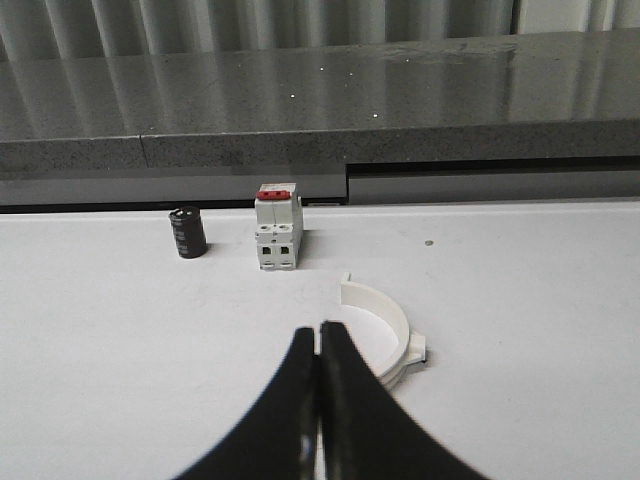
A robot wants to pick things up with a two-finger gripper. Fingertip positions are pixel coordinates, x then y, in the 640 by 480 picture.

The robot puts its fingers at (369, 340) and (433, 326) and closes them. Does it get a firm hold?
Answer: Yes

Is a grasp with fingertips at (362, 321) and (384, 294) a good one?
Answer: Yes

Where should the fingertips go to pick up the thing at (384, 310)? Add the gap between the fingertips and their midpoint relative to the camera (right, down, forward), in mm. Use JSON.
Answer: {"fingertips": [[380, 330], [416, 323]], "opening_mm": 29, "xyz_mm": [63, 76, 381]}

